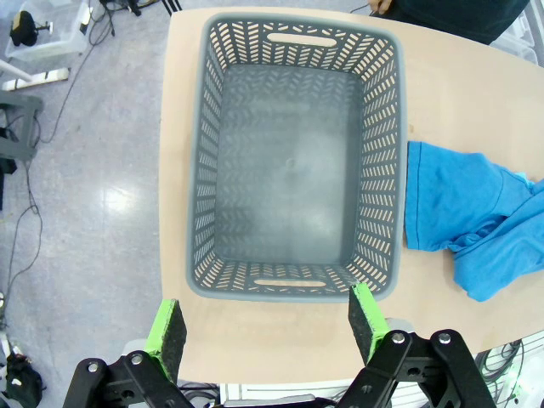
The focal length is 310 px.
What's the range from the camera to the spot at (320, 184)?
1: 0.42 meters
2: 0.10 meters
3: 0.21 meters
1

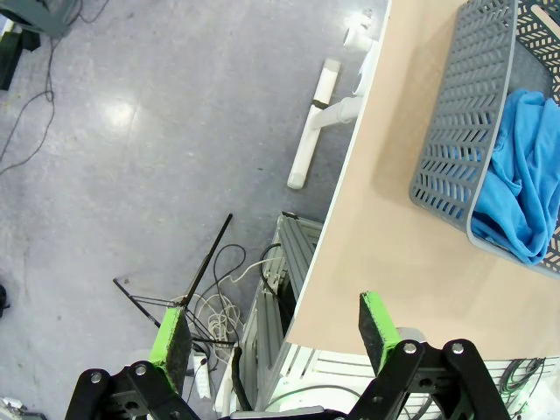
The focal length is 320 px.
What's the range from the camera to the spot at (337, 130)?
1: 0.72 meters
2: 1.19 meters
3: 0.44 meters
2

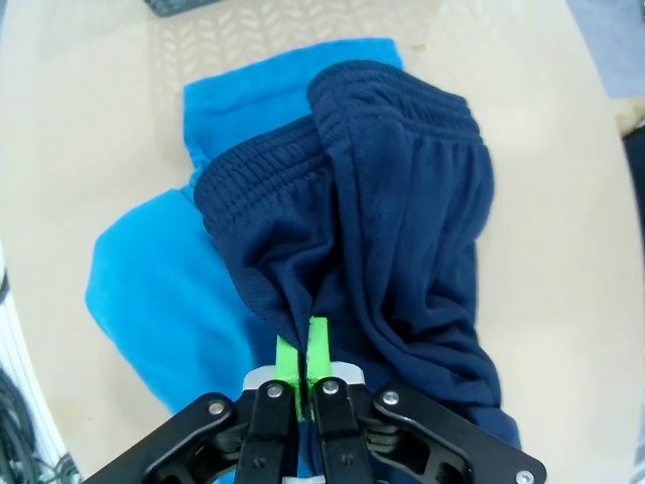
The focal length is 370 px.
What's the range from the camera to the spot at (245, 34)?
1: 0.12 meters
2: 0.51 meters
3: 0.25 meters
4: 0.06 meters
3

